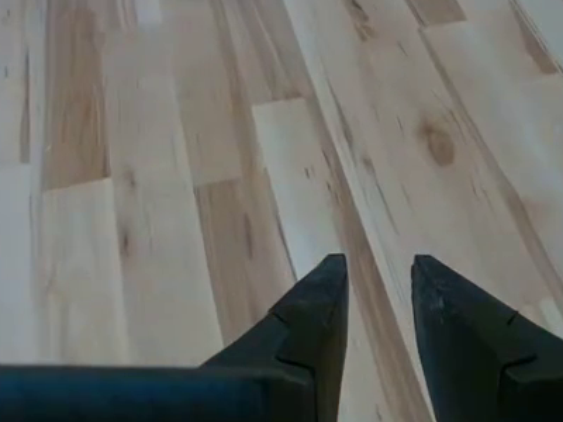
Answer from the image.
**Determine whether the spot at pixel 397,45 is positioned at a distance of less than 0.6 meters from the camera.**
yes

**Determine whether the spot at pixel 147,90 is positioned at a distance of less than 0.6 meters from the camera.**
yes

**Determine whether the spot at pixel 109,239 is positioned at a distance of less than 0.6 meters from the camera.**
yes

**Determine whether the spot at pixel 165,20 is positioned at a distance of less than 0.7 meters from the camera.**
yes

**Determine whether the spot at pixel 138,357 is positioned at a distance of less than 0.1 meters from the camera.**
no

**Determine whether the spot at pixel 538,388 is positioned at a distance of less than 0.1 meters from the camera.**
yes

